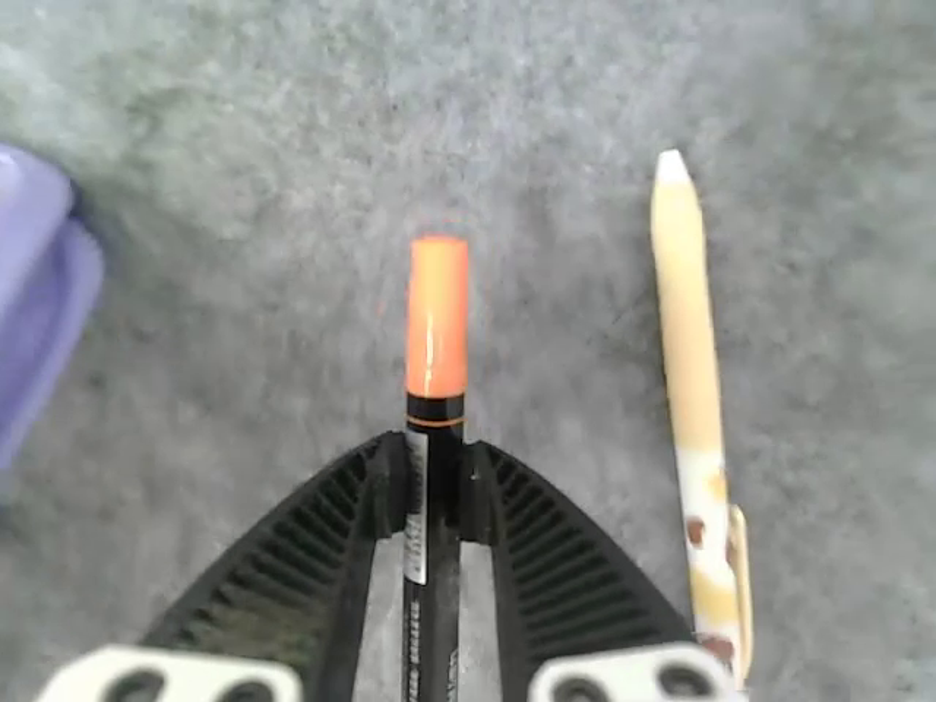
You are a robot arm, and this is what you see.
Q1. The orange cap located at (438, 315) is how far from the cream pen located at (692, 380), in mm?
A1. 67 millimeters.

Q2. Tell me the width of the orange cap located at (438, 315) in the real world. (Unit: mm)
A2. 11 millimeters.

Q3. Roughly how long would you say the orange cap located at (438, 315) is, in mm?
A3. 29 millimeters.

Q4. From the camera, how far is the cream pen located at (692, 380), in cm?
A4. 15.0 centimeters.

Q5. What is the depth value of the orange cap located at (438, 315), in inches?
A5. 4.5 inches.

